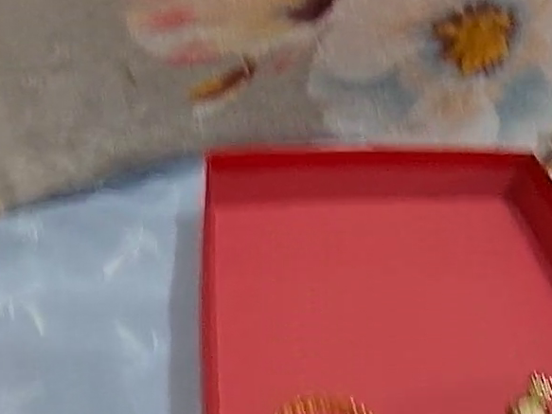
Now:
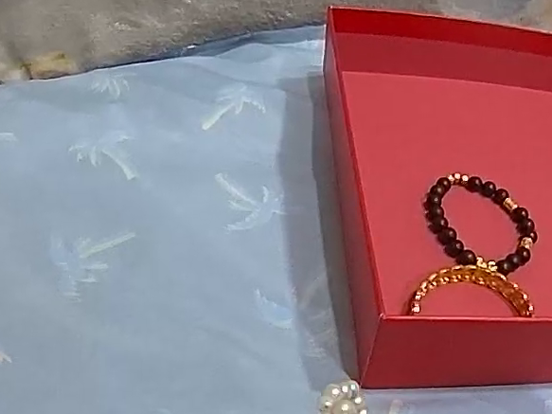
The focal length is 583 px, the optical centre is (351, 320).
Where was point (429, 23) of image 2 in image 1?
[296, 157]
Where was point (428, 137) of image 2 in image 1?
[303, 269]
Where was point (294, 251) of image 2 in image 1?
[176, 395]
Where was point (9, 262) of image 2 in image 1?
out of view
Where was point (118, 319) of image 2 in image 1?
out of view
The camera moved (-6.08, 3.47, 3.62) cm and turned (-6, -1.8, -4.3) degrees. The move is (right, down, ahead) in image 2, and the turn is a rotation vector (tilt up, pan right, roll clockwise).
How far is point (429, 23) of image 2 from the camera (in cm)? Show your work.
In image 1: (296, 157)
Lens distortion: too large to triangulate
Depth ≈ 33.8 cm
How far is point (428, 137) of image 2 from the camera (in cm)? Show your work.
In image 1: (303, 269)
Lens distortion: too large to triangulate
Depth ≈ 33.1 cm
